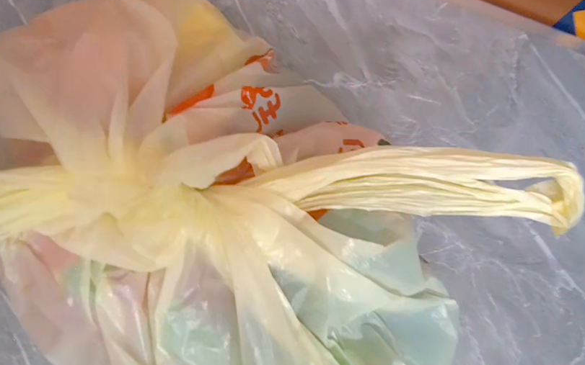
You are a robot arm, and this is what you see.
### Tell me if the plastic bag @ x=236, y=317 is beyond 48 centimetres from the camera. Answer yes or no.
No

